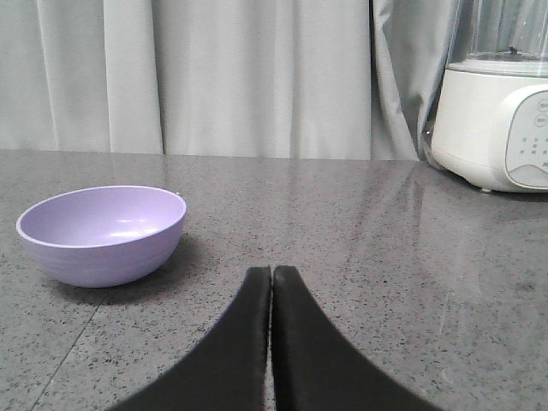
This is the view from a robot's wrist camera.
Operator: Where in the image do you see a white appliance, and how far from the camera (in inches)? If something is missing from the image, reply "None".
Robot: (501,128), 22.0 inches
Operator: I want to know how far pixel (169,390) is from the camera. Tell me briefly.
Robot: Estimated at 2.4 inches.
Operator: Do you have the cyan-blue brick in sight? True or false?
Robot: False.
